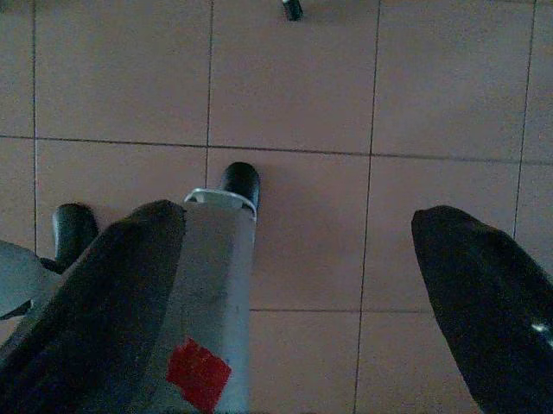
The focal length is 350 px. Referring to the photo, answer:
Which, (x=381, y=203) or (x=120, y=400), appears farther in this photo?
(x=381, y=203)

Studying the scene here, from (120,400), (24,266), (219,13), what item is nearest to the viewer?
(120,400)

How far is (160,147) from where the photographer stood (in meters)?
0.618

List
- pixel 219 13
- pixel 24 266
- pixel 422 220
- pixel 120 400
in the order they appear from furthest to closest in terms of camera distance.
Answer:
1. pixel 219 13
2. pixel 24 266
3. pixel 422 220
4. pixel 120 400

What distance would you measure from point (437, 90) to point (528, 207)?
294 mm

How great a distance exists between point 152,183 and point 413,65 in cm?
52.2

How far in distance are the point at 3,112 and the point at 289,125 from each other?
1.634 feet

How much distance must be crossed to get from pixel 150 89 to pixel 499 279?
25.21 inches

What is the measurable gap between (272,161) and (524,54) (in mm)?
511

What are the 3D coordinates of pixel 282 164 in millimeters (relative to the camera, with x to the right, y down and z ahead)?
(11, -66, 637)

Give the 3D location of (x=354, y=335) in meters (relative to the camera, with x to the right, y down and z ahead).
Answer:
(0.155, 0.267, 0.684)

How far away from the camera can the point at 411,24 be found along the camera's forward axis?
0.629m

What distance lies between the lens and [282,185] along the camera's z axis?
64.2 cm

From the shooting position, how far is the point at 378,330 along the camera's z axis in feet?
2.245

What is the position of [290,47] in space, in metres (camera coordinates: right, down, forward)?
(0.026, -0.271, 0.615)

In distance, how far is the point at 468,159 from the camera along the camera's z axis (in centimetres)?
66.0

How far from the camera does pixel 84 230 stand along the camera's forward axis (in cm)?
61.3

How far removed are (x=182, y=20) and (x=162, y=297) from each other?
62.9 cm

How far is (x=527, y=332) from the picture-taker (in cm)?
5.9

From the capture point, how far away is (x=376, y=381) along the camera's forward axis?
0.694 meters

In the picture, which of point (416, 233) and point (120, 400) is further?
point (416, 233)

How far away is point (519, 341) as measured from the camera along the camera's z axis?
60 mm

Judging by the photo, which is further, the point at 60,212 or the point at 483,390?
the point at 60,212
